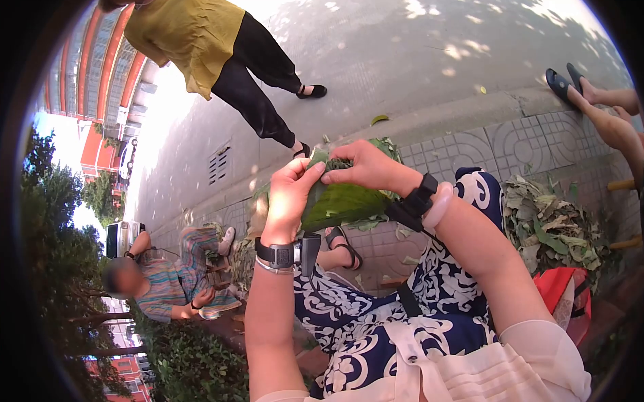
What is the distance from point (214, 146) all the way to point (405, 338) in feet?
7.137

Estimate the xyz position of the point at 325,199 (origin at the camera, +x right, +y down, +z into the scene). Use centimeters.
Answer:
(0.7, -0.4, 48.8)

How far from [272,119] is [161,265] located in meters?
1.095

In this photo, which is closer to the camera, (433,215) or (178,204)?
(433,215)

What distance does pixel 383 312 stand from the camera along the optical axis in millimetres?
446

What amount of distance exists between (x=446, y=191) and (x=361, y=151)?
138mm

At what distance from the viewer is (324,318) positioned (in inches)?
17.42

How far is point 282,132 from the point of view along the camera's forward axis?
0.959 metres

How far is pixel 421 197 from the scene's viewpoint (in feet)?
0.880

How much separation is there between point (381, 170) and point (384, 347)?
246 millimetres

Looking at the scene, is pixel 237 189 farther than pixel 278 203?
Yes

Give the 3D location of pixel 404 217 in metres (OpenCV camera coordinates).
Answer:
(0.132, 0.027, 0.319)

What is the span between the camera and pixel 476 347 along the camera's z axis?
14.6cm

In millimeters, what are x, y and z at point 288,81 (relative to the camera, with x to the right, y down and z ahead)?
(-202, -684, 1049)

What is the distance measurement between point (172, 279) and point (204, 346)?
1.466ft

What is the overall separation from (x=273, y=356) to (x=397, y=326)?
187 mm

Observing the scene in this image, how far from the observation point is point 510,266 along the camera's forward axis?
0.187 meters

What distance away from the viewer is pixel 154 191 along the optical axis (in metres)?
3.119

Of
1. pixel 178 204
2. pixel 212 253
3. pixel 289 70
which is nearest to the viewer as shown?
pixel 289 70

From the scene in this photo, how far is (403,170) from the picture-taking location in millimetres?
280

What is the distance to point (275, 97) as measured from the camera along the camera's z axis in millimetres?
1411

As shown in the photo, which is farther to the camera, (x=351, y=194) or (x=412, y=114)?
(x=412, y=114)

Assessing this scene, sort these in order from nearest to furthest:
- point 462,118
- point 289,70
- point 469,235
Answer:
1. point 469,235
2. point 462,118
3. point 289,70
